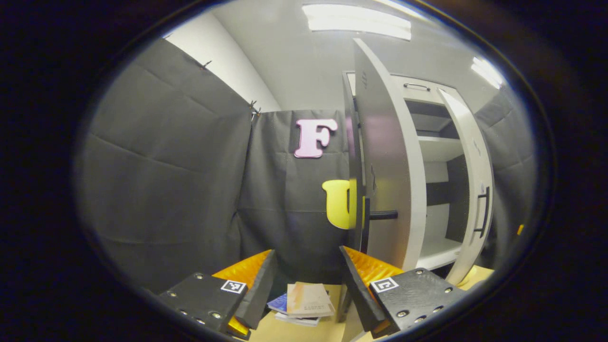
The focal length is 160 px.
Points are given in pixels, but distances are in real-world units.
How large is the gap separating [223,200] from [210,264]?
16.88 inches

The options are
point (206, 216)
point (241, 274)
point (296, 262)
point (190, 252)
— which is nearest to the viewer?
point (241, 274)

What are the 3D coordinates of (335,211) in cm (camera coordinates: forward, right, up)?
(79.1, 17.3, -23.7)

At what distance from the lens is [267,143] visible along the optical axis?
1.012 metres

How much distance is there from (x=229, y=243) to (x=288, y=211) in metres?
0.420

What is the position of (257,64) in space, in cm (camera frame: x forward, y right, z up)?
(166.3, -70.8, 187.0)

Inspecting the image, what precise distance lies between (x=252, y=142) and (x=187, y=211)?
686mm

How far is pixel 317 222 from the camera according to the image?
0.813m

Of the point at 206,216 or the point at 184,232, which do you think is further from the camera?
the point at 206,216

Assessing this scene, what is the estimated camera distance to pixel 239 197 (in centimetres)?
87.6

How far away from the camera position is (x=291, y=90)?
7.693 feet

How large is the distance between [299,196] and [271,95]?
2407mm

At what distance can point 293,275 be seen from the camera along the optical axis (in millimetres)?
738

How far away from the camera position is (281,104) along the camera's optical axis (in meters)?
2.772

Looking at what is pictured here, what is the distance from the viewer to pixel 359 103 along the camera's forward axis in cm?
35.3

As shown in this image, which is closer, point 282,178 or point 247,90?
point 282,178

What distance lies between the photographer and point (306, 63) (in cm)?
168.6

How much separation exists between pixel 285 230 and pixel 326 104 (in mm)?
2762

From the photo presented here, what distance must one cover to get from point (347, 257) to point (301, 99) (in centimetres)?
303.1

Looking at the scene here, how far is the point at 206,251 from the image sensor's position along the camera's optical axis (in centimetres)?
55.2

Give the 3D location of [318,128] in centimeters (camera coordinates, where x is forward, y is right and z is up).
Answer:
(102.3, 10.0, 35.8)

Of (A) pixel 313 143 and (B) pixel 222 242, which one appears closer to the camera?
(B) pixel 222 242

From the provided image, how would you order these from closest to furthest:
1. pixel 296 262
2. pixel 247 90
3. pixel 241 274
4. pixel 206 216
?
1. pixel 241 274
2. pixel 206 216
3. pixel 296 262
4. pixel 247 90
